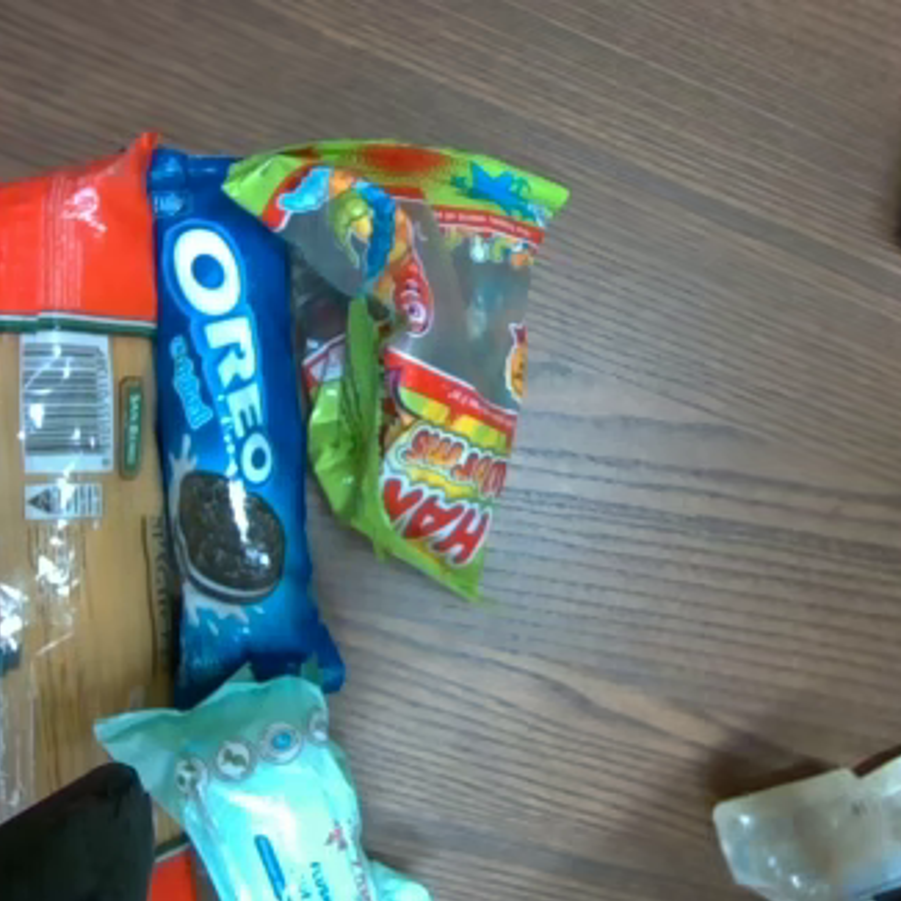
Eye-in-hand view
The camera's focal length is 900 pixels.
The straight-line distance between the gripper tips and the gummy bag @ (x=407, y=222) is 229mm.
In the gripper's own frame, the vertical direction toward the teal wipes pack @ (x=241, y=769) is down.
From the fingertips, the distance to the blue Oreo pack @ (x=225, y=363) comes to 245mm.
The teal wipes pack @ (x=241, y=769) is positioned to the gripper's left.
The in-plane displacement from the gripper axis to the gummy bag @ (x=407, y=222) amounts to 39mm to the left and 25mm up.
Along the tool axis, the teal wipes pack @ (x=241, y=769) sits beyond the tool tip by 152mm.
